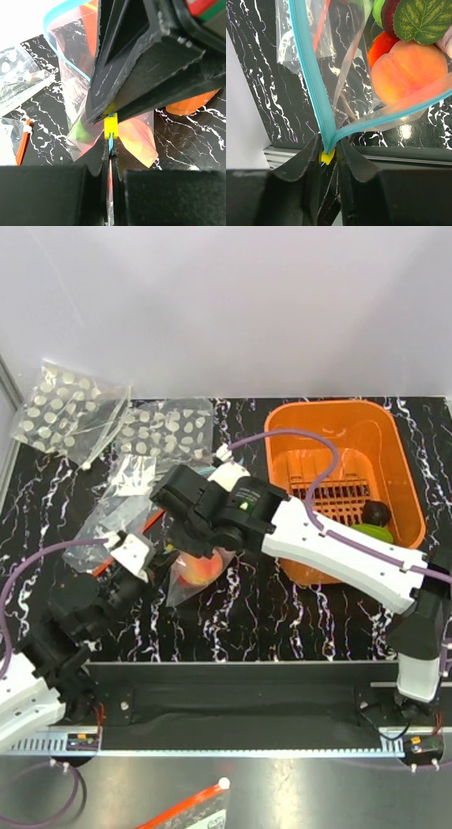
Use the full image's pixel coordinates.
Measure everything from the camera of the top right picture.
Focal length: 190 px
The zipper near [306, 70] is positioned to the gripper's left.
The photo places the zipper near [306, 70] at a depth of 12.5 cm.
